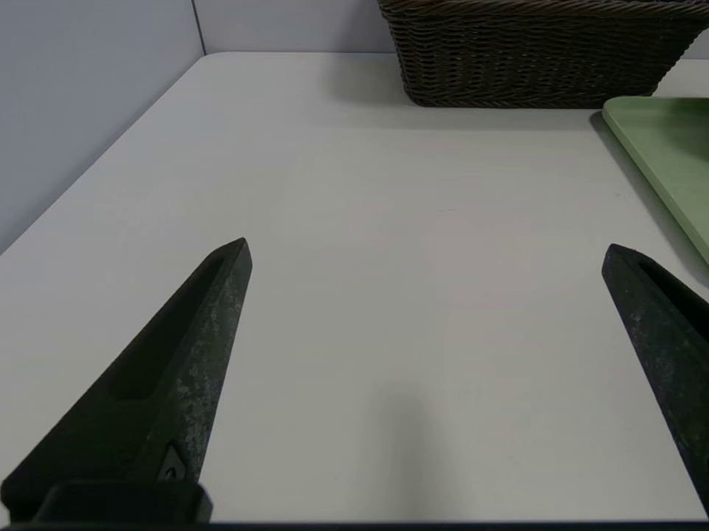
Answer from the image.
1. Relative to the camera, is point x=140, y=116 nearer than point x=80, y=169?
No.
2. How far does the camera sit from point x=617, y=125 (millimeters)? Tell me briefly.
376 millimetres, roughly.
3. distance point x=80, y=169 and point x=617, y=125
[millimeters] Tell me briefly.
Roughly 432 millimetres.
